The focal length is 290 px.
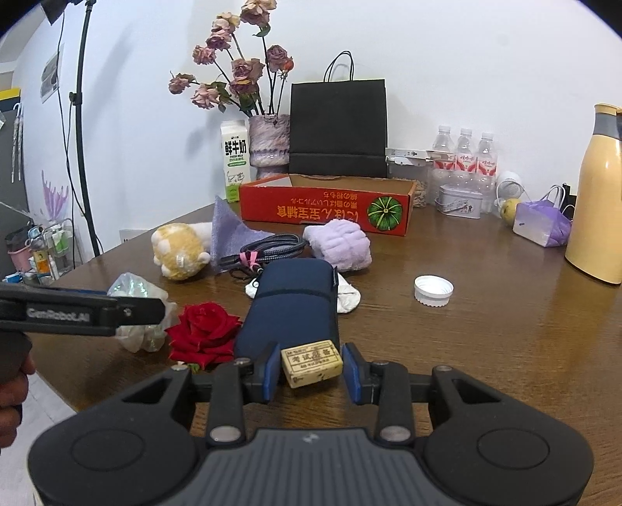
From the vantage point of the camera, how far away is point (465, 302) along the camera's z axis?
0.273 meters

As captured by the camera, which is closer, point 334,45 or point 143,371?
point 143,371

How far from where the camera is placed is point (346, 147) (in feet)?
2.165

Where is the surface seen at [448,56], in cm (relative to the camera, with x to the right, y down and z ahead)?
(37.6, -61.8, 54.6)

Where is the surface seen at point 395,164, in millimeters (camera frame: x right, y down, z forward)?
(208, -286, 650)

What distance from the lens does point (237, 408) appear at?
0.067m

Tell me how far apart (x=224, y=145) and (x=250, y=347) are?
0.679 meters

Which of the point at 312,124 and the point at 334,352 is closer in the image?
the point at 334,352

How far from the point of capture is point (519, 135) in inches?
22.56

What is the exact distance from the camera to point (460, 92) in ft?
1.926

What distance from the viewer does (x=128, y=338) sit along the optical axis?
18.7 cm

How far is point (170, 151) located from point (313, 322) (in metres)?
1.060

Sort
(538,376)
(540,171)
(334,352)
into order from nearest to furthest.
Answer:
(334,352)
(538,376)
(540,171)

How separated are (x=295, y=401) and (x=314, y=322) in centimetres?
5.8

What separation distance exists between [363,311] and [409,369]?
0.081 m

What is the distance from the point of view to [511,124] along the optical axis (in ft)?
1.874

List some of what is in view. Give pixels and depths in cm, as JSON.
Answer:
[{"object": "pouch", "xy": [292, 308], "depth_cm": 21.6}, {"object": "table", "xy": [486, 331], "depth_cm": 22.8}, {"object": "eraser", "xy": [312, 363], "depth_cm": 14.0}]

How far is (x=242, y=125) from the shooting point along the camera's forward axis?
27.78 inches
